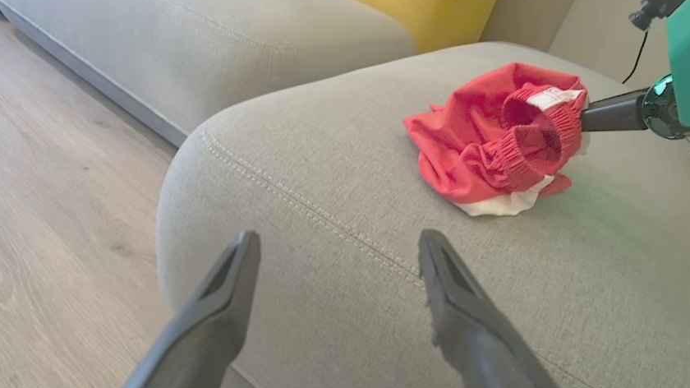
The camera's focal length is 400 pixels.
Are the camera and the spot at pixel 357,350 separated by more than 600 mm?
nope
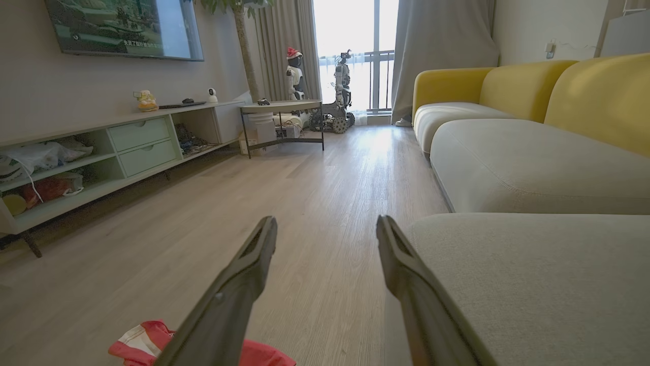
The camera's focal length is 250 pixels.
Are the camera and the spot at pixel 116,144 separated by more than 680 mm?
yep
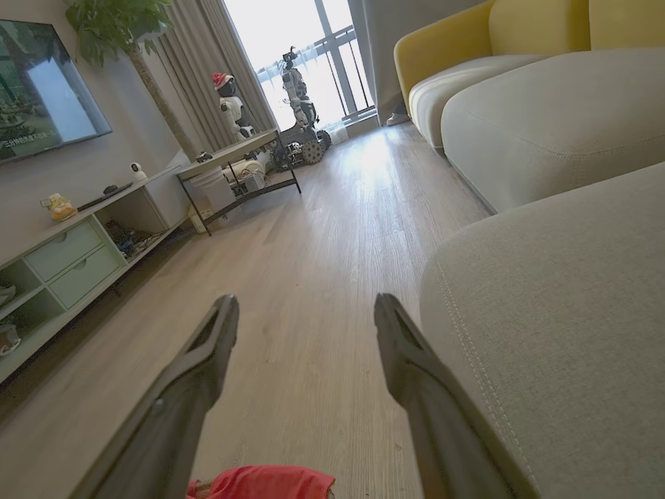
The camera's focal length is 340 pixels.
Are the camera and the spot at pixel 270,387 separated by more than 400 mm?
yep
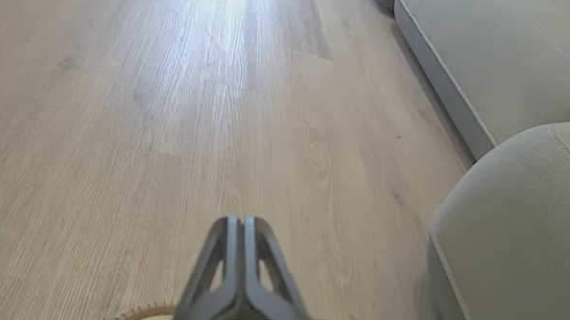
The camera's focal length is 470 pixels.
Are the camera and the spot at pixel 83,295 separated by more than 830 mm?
nope
